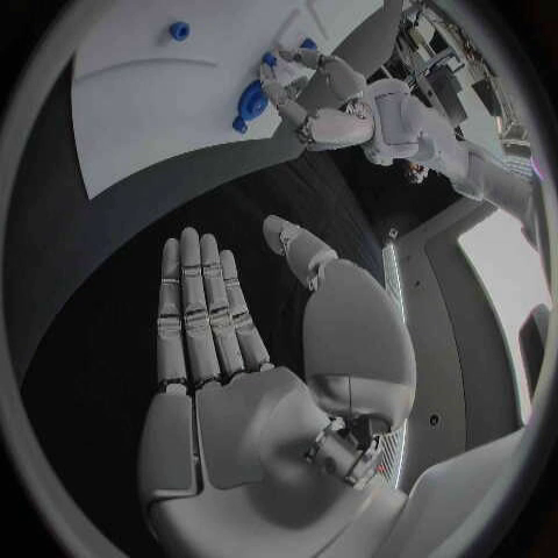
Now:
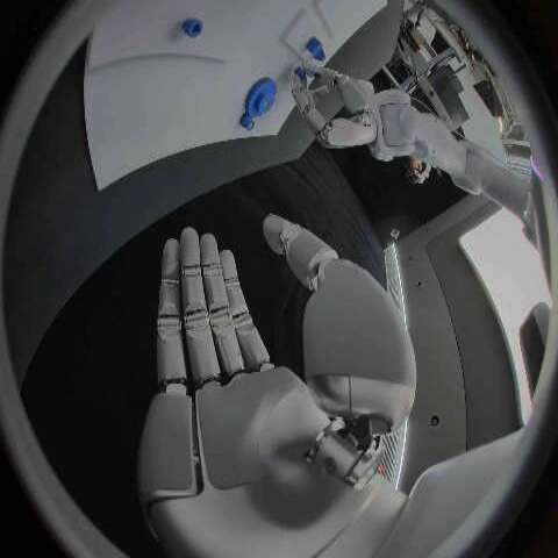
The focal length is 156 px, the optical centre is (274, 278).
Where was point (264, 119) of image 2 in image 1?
[258, 121]
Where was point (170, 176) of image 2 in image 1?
[166, 179]
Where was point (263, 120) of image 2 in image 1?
[257, 122]
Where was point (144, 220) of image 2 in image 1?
[141, 222]
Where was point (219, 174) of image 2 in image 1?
[215, 176]
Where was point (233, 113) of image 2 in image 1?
[225, 116]
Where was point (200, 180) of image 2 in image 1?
[196, 182]
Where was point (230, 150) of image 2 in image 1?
[226, 152]
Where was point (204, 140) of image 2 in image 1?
[199, 143]
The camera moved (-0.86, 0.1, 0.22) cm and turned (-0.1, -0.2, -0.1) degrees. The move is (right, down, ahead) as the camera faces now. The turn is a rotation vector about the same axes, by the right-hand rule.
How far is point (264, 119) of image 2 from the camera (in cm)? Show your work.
Same point in image 1: (258, 121)
Lens distortion: small
With the camera's turn undone = (258, 121) rotated by (0.1, 0.2, 0.1) degrees = (259, 120)
Disparity in x = 259 - 264 = -5 px, too small to triangulate
Estimated depth ≈ 26.4 cm
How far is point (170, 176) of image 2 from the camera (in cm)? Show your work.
Same point in image 1: (166, 179)
Lens distortion: too large to triangulate
Estimated depth ≈ 19.8 cm
